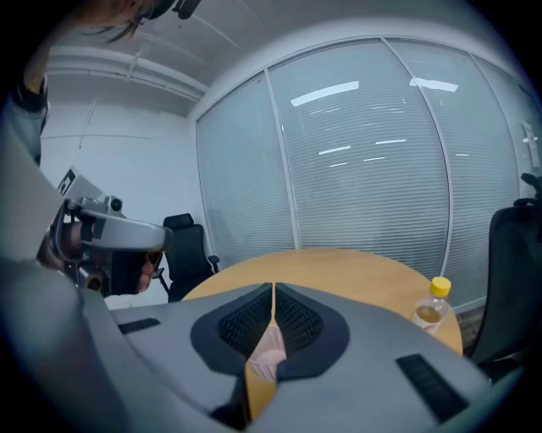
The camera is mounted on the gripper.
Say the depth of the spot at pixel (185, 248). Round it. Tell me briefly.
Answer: 125 cm or so.
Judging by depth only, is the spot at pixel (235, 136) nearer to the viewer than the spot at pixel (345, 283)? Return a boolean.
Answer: False
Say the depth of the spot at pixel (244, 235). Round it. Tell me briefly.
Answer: It's roughly 119 cm from the lens.
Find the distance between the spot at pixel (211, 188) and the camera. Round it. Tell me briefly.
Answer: Approximately 132 cm.
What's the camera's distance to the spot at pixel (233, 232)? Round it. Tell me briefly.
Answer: Looks like 126 cm.
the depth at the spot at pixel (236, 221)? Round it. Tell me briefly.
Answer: It's about 121 cm away.
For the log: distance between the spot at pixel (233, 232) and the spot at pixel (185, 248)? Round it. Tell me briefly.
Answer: roughly 60 cm
